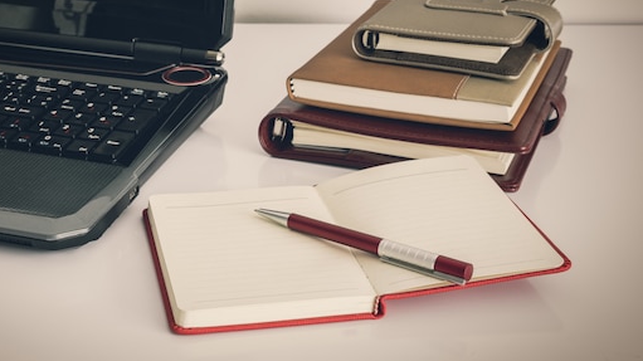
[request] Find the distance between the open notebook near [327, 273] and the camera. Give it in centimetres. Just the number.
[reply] 76.8
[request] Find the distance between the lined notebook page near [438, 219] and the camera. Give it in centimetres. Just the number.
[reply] 81.6
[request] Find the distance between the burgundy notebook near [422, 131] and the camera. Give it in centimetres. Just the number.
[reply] 90.4
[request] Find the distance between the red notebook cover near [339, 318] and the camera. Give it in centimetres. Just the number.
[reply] 74.7
